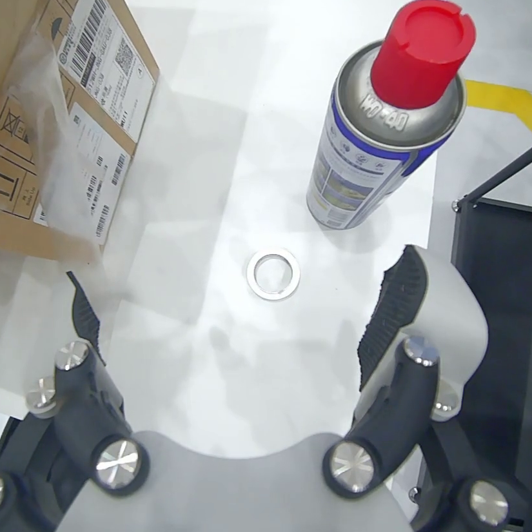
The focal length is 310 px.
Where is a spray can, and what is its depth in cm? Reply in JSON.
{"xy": [398, 96], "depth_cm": 12.5}
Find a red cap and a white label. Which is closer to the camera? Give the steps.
Red cap: pixel (429, 37), depth ≈ 10.9 cm
White label: pixel (97, 51), depth ≈ 24.6 cm
Depths: 10.9 < 24.6
Closer: red cap
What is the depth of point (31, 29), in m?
0.186
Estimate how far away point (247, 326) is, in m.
0.291
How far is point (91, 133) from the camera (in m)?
0.263
